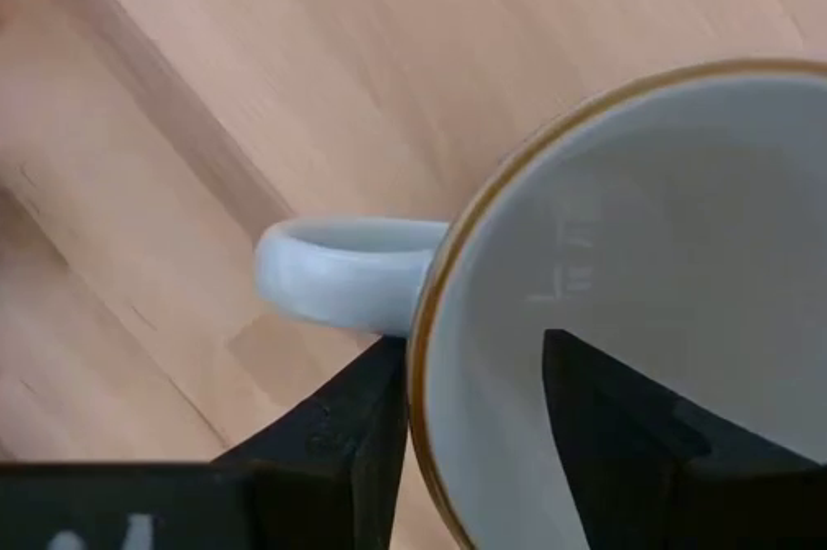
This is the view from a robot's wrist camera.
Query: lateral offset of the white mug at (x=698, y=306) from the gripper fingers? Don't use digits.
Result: Right fifty-two millimetres.
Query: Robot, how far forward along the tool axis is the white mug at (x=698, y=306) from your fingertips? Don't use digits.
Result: Sixteen millimetres.
